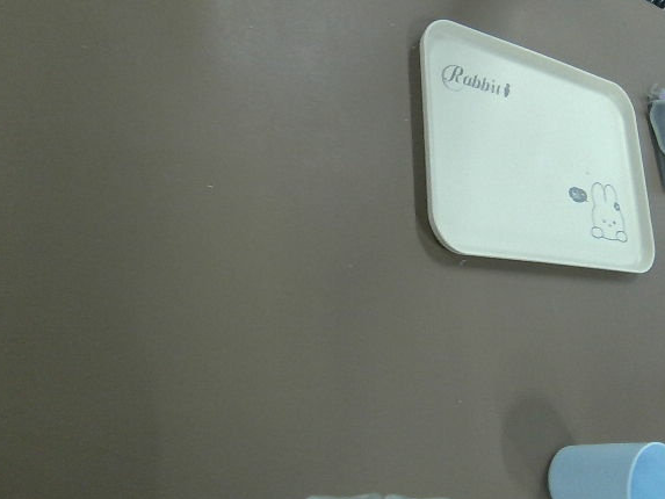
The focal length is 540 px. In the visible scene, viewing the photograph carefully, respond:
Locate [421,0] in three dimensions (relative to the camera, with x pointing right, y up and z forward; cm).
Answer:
(8.3, 23.2, 50.3)

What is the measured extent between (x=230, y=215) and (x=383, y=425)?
7.35 inches

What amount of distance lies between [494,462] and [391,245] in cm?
19.5

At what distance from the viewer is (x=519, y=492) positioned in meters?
0.44

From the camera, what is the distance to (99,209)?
1.082 feet

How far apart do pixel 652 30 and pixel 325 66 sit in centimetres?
52.7

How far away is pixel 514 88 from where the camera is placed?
54.0cm

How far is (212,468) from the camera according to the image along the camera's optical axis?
33.0cm

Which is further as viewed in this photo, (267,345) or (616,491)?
(616,491)

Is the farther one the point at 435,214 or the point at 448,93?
the point at 448,93

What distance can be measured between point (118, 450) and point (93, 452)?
1.3 centimetres

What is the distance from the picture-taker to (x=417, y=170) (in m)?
0.46

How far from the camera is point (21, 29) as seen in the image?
0.33 m

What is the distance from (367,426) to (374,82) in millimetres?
276

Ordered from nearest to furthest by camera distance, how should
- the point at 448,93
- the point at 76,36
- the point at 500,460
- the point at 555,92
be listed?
the point at 76,36, the point at 500,460, the point at 448,93, the point at 555,92

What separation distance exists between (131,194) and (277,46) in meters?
0.17

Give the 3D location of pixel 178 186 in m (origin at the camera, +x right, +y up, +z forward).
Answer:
(-0.101, 0.041, 0.356)

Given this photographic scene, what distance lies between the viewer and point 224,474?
0.33 m

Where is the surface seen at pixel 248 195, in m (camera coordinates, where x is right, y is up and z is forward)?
(-0.058, 0.038, 0.379)

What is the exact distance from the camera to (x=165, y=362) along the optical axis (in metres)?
0.33

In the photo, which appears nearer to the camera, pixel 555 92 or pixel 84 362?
pixel 84 362

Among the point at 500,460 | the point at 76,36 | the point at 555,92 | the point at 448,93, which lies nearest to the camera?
the point at 76,36

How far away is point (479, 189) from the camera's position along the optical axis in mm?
486
